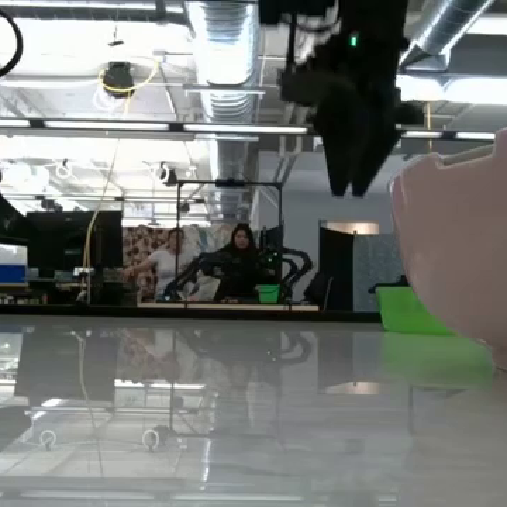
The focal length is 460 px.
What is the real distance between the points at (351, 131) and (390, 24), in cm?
9.6
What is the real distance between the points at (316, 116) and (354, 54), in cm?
6.4
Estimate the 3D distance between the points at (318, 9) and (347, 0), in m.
0.026
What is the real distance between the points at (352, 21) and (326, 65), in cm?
4.1
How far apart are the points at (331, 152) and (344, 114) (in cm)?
4.3
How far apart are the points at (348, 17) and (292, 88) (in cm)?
9.6
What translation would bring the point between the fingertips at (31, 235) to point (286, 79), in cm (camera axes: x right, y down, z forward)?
26.0, -12.2, -11.5
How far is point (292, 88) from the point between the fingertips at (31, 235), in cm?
31.1
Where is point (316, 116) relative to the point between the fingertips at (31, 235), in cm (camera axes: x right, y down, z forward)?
28.8, -10.1, -8.6
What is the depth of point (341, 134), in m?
0.412
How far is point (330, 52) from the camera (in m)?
0.418
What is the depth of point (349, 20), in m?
0.402
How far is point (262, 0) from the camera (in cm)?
40.5
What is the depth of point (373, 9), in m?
0.389
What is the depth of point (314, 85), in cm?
35.7
